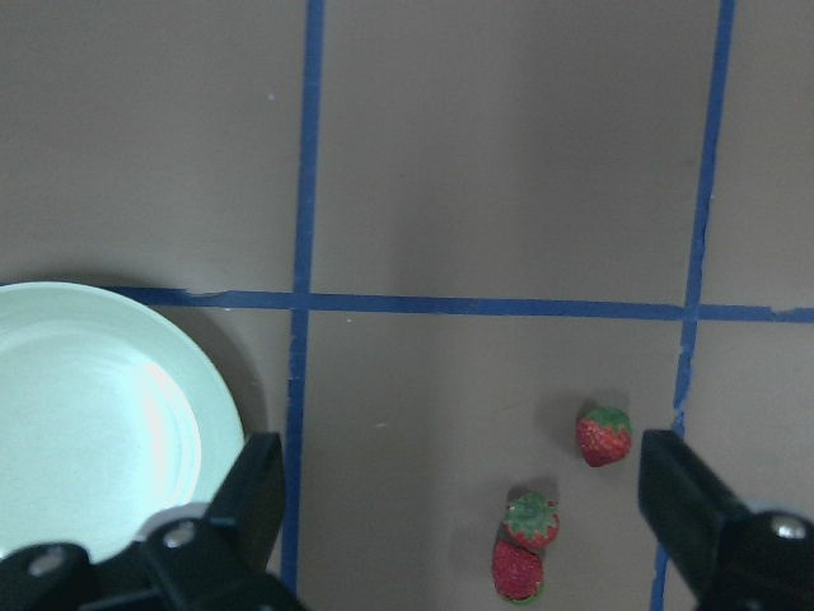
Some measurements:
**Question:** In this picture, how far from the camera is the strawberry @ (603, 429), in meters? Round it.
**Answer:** 0.35 m

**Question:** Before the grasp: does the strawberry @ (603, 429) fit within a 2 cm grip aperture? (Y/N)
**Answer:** N

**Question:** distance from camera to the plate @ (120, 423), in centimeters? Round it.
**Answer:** 33 cm

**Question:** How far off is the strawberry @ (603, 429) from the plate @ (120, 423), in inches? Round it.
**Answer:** 11 in

